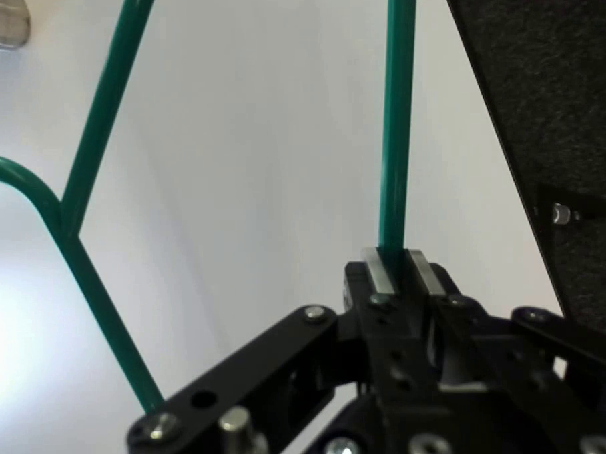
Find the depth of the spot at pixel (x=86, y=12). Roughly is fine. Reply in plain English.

From the lens, the spot at pixel (x=86, y=12) is about 45 cm away.

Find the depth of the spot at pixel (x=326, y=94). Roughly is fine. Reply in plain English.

From the lens, the spot at pixel (x=326, y=94) is about 33 cm away.

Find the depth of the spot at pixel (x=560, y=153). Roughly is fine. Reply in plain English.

From the lens, the spot at pixel (x=560, y=153) is about 90 cm away.

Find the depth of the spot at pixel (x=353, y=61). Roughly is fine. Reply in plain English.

From the lens, the spot at pixel (x=353, y=61) is about 31 cm away.

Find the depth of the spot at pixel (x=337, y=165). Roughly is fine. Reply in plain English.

From the lens, the spot at pixel (x=337, y=165) is about 33 cm away.

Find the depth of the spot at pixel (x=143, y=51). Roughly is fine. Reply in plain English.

From the lens, the spot at pixel (x=143, y=51) is about 42 cm away.

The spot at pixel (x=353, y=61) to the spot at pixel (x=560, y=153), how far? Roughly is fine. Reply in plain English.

Measured point to point, the spot at pixel (x=353, y=61) and the spot at pixel (x=560, y=153) are 76 cm apart.

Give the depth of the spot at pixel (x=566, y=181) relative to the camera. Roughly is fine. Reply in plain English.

The distance from the camera to the spot at pixel (x=566, y=181) is 91 cm.

